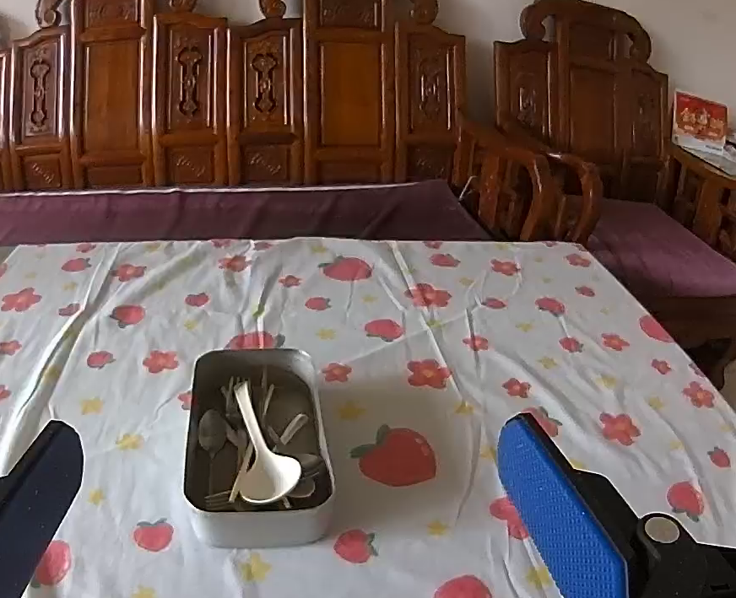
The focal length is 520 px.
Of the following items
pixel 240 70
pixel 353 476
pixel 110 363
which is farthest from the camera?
pixel 240 70

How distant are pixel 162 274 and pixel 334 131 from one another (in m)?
0.846

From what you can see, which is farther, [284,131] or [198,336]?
[284,131]

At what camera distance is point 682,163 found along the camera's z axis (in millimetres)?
1495

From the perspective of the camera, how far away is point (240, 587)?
14.04 inches

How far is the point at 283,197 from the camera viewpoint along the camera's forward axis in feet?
4.424

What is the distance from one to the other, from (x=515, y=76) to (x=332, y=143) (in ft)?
2.026

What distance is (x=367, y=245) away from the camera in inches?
35.13

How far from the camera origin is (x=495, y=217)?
1.245 m

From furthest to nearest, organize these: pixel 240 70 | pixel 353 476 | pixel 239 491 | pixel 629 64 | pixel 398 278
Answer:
pixel 629 64 → pixel 240 70 → pixel 398 278 → pixel 353 476 → pixel 239 491

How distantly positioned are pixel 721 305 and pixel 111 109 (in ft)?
5.904

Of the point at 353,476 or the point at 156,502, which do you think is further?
the point at 353,476

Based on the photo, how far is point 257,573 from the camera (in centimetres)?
37.1

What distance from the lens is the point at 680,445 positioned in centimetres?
52.5

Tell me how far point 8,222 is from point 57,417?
3.123 ft

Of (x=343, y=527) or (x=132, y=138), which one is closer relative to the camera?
(x=343, y=527)

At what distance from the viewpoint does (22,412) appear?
0.469m

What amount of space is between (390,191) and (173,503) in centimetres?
114.4

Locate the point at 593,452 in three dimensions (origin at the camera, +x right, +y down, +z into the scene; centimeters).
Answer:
(25.1, 16.7, 51.6)

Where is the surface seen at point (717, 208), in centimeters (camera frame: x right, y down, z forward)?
(111.1, -26.1, 134.3)

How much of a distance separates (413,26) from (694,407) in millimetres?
1250

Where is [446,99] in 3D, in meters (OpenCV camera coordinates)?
(0.248, -0.588, 1.456)

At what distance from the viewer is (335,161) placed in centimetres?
146.5
